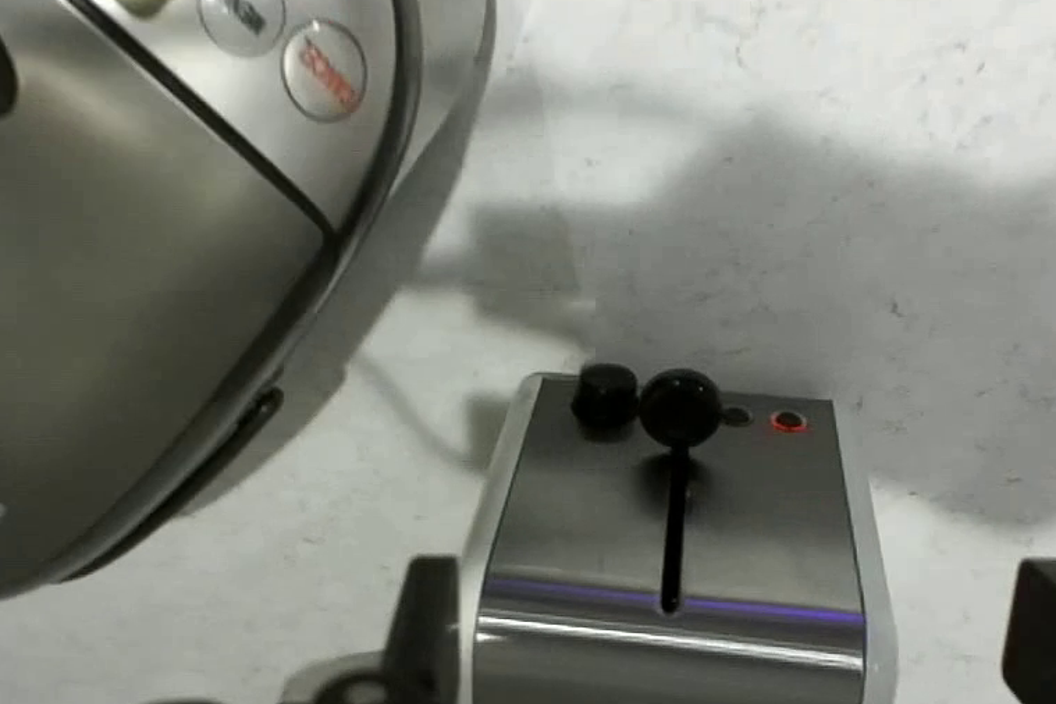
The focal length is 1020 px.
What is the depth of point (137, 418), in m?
0.30
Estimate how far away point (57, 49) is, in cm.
23.6
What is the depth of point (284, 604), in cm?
60.5
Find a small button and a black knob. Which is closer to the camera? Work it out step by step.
Small button: pixel (322, 60), depth ≈ 25.2 cm
Black knob: pixel (679, 398), depth ≈ 39.3 cm
Depths: 25.2 < 39.3
Closer: small button
